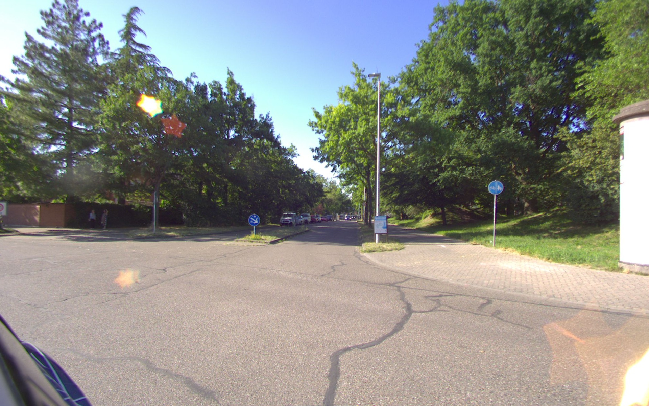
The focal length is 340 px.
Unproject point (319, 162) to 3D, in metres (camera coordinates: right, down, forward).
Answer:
(0.04, -2.67, 23.56)

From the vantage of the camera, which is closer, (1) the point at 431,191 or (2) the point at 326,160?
(2) the point at 326,160

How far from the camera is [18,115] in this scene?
25833mm

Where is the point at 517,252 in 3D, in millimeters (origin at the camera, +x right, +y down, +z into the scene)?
(7570, 1872, 12926)

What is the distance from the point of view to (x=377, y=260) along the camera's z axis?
475 inches

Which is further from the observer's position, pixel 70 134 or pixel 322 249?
pixel 70 134

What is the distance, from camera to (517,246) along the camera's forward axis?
13.2 m

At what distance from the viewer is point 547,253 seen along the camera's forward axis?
11.1 m

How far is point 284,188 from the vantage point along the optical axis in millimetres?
49583

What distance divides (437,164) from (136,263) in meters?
24.3

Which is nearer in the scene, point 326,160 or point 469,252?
point 469,252

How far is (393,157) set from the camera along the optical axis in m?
25.6

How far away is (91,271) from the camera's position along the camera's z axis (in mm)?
8352

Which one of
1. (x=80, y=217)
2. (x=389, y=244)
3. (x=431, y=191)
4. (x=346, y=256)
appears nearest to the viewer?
(x=346, y=256)

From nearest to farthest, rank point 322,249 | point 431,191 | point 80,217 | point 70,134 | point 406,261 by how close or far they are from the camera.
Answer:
point 406,261 < point 322,249 < point 70,134 < point 80,217 < point 431,191

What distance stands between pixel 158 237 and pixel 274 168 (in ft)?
72.7

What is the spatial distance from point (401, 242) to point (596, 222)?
389 inches

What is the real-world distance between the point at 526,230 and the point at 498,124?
807 centimetres

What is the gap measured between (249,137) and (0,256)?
910 inches

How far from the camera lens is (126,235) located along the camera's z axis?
78.4ft

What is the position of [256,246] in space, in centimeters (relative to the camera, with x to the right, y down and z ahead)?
(-291, 201, 1562)

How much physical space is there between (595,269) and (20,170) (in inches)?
1263

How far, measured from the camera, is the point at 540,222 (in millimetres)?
22521
